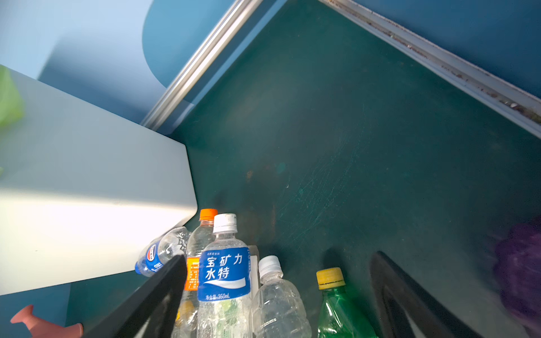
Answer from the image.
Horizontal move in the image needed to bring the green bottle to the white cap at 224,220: left.
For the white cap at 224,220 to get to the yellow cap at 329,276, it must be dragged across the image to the right.
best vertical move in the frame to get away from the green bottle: up
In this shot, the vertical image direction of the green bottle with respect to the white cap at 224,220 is down.
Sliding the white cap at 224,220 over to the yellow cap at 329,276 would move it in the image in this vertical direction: down.
